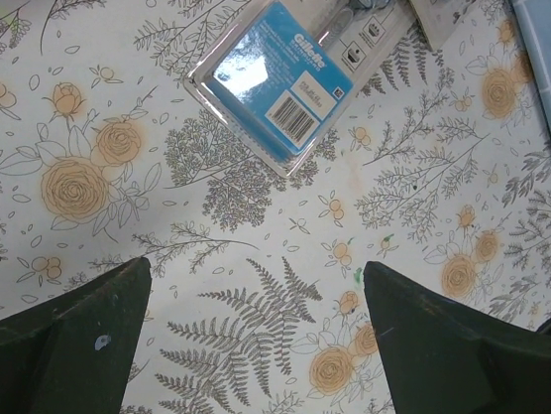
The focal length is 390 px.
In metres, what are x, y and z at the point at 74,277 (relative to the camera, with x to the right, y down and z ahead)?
(-0.130, 0.045, 0.243)

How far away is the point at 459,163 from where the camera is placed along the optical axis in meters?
0.353

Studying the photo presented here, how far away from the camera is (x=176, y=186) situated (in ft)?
0.868

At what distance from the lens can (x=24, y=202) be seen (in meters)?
0.231

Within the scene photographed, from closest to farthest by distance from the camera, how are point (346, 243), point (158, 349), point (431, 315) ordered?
point (431, 315), point (158, 349), point (346, 243)

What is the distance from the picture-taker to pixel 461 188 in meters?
0.355

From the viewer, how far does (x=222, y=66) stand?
251 millimetres

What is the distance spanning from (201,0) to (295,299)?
224mm

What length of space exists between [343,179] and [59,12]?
22.3 centimetres

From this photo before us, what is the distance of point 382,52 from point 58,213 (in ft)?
0.876

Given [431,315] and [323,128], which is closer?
[431,315]

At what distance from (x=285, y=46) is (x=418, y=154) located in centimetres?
14.9

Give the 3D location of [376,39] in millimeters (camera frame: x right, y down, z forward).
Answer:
(79, -132, 314)

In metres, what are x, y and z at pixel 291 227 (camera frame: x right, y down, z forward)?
(0.012, 0.016, 0.297)

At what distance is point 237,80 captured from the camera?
0.835 feet

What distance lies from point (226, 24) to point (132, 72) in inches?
2.91

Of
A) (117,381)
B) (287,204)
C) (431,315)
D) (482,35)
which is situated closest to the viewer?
(431,315)

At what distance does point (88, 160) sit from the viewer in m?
0.244

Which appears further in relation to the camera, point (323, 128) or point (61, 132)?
point (323, 128)

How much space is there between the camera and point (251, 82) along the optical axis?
0.846 ft

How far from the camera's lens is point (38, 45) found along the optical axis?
231 millimetres

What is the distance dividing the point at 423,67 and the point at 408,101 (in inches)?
1.30
